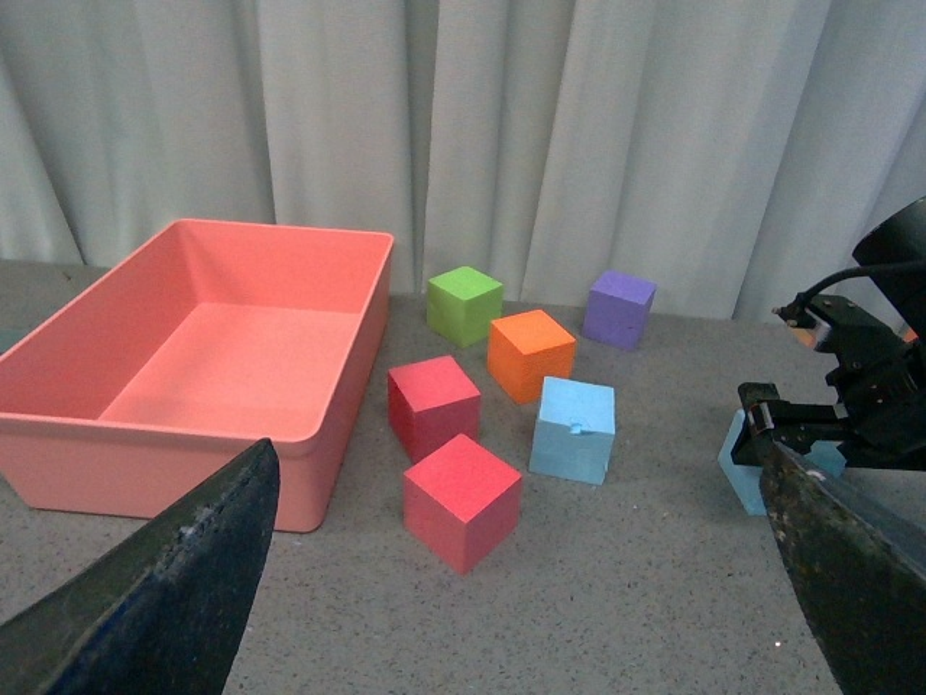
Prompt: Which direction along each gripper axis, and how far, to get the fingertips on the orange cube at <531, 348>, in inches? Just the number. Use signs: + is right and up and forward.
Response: [+2.1, -7.6, +15.1]

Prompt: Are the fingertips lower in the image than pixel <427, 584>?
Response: no

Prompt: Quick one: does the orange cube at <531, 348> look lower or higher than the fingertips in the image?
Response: higher

